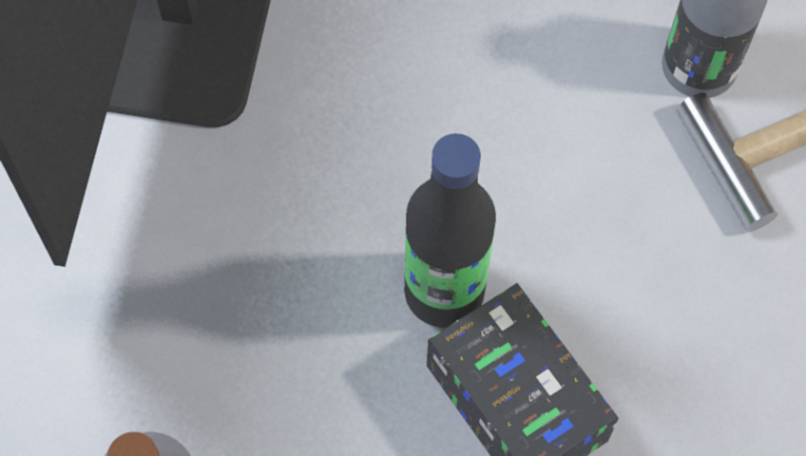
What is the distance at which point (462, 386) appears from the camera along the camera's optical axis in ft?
3.652

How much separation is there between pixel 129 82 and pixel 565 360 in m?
0.407

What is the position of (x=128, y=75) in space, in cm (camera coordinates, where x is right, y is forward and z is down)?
(-21.3, 126.2, -11.8)

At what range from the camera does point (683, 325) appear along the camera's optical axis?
3.922 feet

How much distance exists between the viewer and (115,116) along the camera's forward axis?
49.56 inches

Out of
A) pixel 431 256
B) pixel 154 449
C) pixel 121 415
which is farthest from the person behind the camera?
pixel 121 415

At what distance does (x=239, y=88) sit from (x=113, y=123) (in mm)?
101

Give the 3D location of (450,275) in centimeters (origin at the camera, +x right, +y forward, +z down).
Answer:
(3.2, 109.5, 3.2)

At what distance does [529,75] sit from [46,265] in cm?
39.9

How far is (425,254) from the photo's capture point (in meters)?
1.075

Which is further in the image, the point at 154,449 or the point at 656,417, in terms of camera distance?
the point at 656,417

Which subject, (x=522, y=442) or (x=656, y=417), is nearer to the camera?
(x=522, y=442)

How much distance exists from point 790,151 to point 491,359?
30.3 cm

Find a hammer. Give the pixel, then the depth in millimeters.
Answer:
(740, 156), 1222 millimeters

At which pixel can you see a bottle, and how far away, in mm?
(449, 236), 1051 mm

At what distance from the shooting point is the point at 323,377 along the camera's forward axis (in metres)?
1.178

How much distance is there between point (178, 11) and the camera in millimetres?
1264

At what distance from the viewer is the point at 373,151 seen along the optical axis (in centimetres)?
124.9

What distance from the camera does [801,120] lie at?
123.4 centimetres
